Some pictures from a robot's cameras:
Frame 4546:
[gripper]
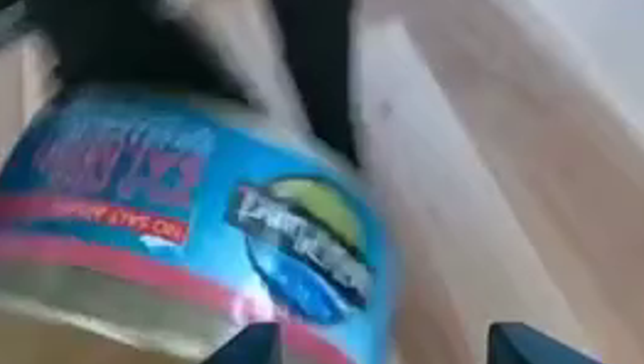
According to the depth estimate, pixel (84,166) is 5.2 inches from the camera.
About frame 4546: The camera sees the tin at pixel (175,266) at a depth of 4.9 inches.
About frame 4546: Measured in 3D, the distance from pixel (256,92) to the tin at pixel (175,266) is 5.8 inches.
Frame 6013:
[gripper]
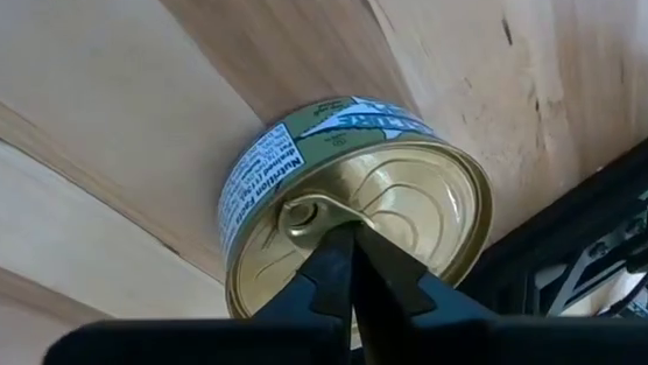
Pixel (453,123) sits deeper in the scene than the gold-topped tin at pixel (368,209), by 0.9 inches.
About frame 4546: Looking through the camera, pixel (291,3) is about 6.0 inches away.
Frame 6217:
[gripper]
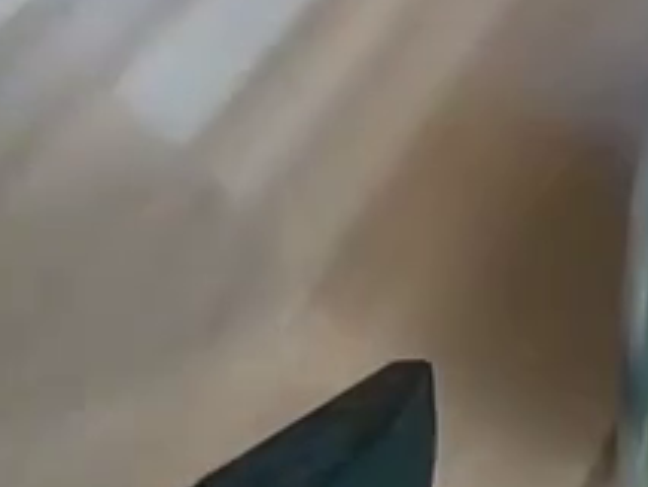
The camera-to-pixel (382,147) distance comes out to 4.7 inches.
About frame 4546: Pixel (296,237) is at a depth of 5.4 inches.
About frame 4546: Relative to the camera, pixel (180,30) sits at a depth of 6.0 inches.
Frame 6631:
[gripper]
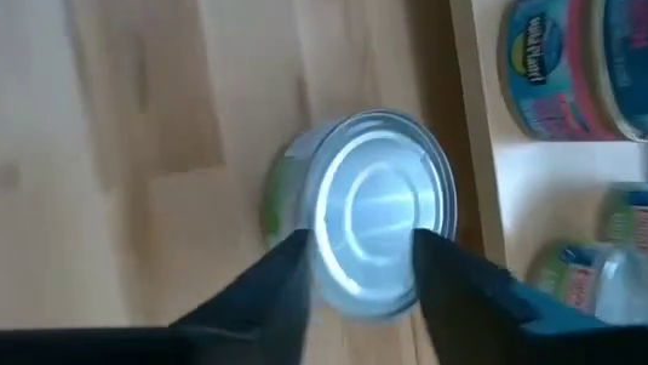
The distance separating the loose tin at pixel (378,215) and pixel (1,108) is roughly 4.8 inches.
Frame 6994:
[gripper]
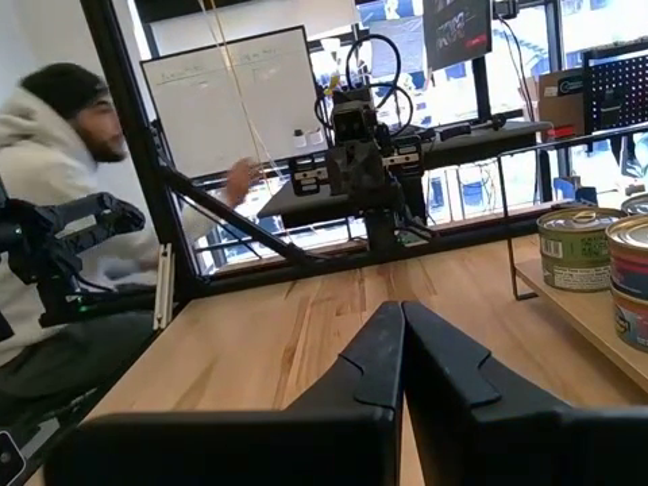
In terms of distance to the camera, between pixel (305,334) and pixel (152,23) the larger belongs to pixel (152,23).
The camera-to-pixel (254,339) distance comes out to 22.1 inches.
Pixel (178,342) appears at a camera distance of 24.1 inches.
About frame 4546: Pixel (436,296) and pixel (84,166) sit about 4.0 inches from each other.
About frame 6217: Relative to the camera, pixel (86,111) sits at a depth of 4.0 inches.
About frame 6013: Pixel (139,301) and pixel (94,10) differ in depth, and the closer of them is pixel (94,10).
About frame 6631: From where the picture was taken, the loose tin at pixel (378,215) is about 5.7 inches away.
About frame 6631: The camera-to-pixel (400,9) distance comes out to 8.4 inches.
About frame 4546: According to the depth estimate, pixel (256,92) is 10.4 inches from the camera.
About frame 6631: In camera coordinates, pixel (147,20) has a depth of 5.4 inches.
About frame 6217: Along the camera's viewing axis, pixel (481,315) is 5.1 inches out.
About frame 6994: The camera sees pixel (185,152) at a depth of 66.1 inches.
